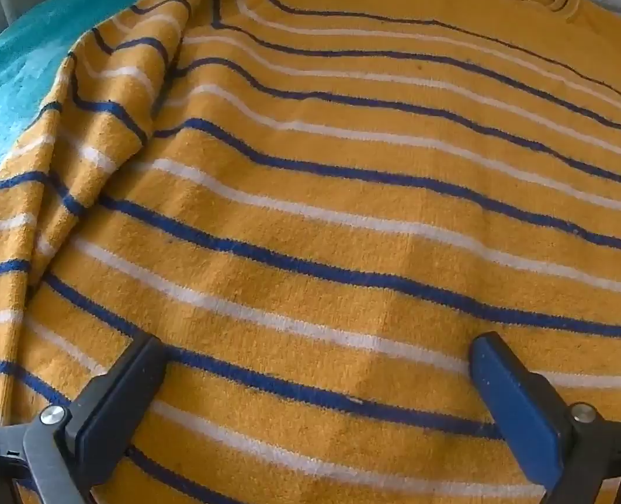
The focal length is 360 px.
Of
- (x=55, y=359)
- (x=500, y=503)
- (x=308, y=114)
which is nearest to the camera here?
(x=500, y=503)

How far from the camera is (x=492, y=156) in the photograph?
0.134 metres

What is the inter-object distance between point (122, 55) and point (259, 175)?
11.7cm

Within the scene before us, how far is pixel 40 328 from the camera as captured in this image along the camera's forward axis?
11.1 centimetres

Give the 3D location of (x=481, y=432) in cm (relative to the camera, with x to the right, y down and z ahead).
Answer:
(5.2, 5.7, 9.2)

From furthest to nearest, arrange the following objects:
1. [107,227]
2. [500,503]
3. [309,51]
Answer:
1. [309,51]
2. [107,227]
3. [500,503]

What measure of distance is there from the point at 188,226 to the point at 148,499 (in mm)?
97

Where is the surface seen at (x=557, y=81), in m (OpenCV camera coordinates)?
(0.145, -0.098, 0.157)

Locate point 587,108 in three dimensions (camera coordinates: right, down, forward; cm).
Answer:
(15.8, -7.9, 14.8)

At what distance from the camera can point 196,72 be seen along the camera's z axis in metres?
0.155

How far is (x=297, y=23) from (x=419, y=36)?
0.240ft

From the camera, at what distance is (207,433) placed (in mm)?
97

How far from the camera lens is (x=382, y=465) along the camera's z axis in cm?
8.9

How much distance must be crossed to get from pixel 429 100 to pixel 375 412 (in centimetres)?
13.1

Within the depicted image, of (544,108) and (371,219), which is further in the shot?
(544,108)

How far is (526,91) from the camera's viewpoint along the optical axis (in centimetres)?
15.2

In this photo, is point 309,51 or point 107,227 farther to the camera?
point 309,51

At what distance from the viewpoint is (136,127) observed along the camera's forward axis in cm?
14.3

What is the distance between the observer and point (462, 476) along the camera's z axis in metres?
0.087

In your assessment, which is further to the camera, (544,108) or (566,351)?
(544,108)

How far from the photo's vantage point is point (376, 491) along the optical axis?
8.7 cm

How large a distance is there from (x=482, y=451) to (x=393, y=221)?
0.083m

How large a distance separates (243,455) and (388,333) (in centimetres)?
5.7
